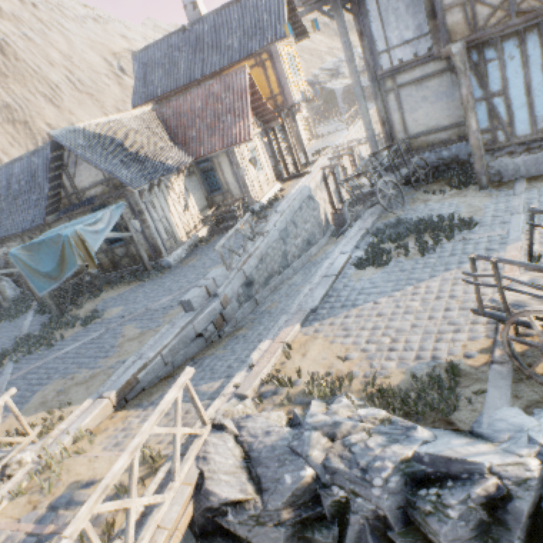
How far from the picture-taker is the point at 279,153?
27098 mm

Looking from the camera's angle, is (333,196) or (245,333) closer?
(245,333)

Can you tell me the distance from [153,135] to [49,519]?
59.7 feet

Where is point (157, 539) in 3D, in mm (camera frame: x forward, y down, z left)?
(5616, 3432, 1459)

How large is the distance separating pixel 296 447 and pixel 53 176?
1648cm

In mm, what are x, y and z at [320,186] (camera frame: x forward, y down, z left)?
(26579, -4790, -2741)

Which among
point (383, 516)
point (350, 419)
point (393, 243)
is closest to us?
point (383, 516)

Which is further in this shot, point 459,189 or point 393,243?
point 459,189

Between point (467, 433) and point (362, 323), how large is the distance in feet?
11.8

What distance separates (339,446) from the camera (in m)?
6.16

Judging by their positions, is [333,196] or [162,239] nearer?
[162,239]

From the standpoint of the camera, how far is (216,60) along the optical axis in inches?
990

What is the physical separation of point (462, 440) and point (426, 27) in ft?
45.6

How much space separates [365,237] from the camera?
13797mm

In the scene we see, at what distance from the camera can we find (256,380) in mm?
8288

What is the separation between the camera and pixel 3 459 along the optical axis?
8.53m

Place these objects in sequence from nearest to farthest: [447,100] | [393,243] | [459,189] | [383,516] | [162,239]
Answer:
1. [383,516]
2. [393,243]
3. [459,189]
4. [447,100]
5. [162,239]

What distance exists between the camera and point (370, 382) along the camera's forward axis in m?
7.23

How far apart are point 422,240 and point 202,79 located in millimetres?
18857

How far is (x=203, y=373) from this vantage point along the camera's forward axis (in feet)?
34.8

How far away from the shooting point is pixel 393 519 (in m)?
5.55

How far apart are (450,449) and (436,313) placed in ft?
11.6

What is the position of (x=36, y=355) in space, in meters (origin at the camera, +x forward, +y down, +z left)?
(14.45, 2.76, 7.73)
